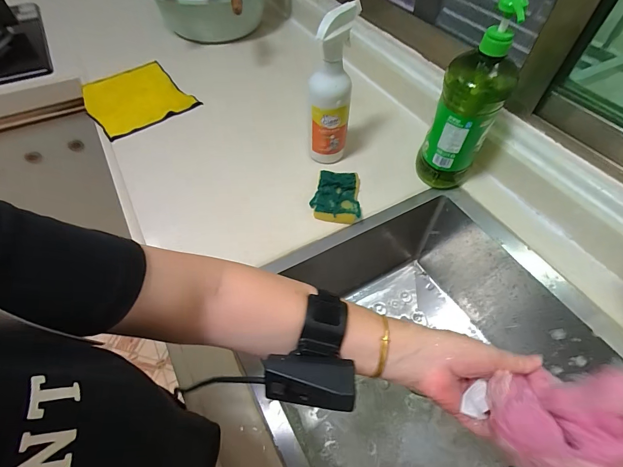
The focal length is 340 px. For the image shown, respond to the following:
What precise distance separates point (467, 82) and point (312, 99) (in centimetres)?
22.5

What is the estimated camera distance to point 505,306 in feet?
1.832

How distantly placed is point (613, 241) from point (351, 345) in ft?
1.476

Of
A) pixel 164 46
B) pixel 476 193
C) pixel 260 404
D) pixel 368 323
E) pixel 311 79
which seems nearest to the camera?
pixel 368 323

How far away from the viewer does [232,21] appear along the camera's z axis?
0.806m

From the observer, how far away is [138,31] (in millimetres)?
1126

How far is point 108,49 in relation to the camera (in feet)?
3.636

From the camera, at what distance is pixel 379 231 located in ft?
2.150

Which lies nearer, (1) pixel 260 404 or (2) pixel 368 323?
(2) pixel 368 323

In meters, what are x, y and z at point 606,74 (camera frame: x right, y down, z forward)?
(0.618, -0.333, 0.703)

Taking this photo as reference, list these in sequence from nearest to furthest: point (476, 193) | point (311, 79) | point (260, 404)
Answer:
point (260, 404), point (311, 79), point (476, 193)

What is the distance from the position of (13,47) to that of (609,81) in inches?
56.60

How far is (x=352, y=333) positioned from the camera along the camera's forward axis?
285 millimetres

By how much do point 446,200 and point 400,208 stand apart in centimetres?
9.0

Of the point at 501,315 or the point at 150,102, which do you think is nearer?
the point at 501,315

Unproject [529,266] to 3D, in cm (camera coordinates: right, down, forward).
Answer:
(32.5, 5.0, 50.1)

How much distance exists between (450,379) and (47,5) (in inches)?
56.46

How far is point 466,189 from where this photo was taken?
586mm

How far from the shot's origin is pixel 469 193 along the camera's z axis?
58.3cm

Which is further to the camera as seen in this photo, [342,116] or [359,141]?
[359,141]

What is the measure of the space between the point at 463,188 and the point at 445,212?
0.164 feet

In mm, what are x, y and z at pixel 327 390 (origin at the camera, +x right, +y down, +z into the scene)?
(12, 114, 244)

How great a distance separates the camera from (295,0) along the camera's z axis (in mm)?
909
